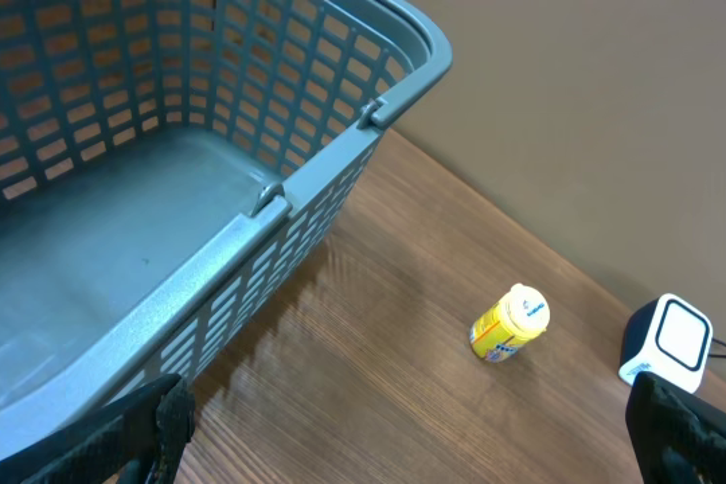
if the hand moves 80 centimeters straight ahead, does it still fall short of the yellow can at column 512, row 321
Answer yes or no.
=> No
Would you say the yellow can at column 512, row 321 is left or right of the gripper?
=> Right
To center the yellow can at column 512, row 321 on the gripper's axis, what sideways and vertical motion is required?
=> 10.9 centimeters to the right, 21.0 centimeters down
